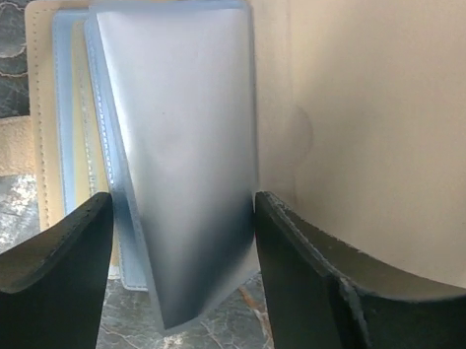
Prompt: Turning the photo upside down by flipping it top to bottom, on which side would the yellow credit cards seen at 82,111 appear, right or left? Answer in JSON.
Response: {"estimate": "left"}

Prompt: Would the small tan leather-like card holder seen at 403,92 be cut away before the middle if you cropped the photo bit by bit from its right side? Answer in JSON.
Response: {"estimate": "yes"}

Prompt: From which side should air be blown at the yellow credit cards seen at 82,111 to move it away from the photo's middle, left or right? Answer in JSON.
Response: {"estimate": "right"}

